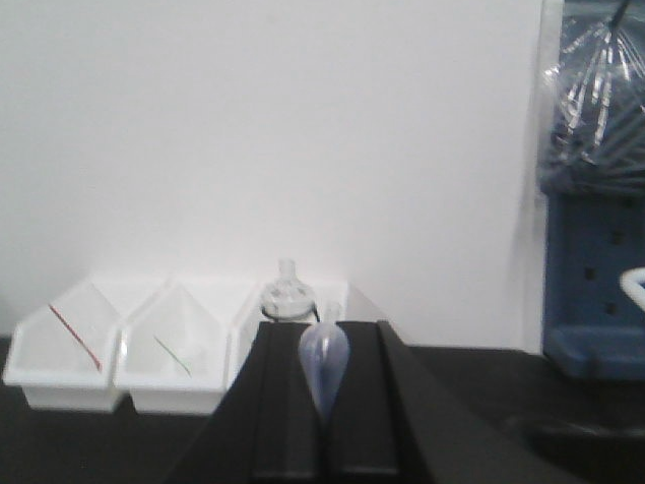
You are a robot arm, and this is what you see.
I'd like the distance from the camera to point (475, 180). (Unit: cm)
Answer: roughly 79.3 cm
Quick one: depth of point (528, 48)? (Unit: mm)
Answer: roughly 734 mm
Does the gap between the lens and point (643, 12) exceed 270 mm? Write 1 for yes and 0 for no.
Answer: 1
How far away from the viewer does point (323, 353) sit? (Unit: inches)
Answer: roughly 4.0 in
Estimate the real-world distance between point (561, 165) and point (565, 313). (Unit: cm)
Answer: roughly 25.2 cm
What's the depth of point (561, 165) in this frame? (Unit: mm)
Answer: roughly 688 mm
